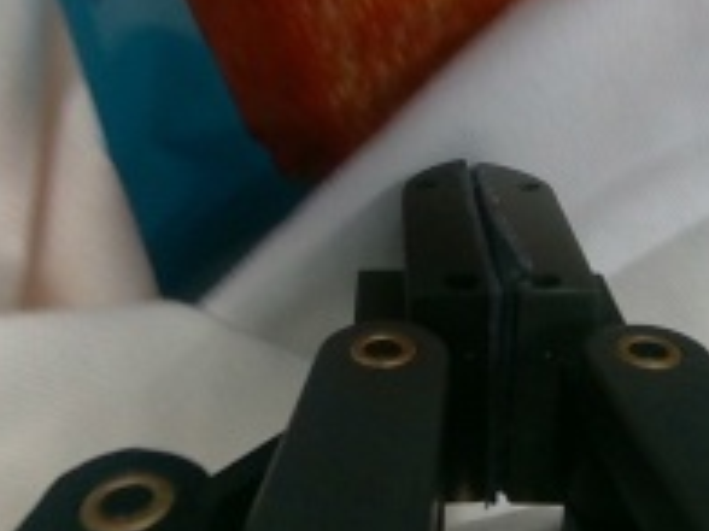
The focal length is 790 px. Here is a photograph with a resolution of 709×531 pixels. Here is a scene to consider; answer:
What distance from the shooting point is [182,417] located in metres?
0.127

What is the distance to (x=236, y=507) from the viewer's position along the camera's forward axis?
67mm

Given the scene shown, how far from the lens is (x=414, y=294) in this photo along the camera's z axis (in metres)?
0.083

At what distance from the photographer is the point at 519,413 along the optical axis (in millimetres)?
85

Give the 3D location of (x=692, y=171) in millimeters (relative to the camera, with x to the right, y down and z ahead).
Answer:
(68, -19, 152)

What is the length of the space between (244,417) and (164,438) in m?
0.013

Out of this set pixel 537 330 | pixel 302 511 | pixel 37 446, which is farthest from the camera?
pixel 37 446

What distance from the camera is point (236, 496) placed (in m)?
0.067

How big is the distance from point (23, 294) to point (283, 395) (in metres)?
0.078

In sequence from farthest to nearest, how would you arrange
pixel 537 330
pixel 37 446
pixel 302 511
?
pixel 37 446, pixel 537 330, pixel 302 511

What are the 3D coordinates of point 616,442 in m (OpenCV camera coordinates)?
(0.023, 0.016, 0.068)

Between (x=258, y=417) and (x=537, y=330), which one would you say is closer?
(x=537, y=330)

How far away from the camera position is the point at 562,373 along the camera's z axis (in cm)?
8.2

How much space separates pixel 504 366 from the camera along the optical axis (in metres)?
0.085

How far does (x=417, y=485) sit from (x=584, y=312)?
3.0 cm

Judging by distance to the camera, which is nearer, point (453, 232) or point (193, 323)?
point (453, 232)

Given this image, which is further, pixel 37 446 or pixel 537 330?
pixel 37 446

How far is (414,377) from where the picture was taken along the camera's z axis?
72mm

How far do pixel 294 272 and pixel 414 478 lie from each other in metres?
0.073

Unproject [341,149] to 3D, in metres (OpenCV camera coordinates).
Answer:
(-0.002, -0.020, 0.139)

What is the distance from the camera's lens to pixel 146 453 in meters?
0.069

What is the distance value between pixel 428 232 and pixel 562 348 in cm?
2.2

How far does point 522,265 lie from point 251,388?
0.060 metres
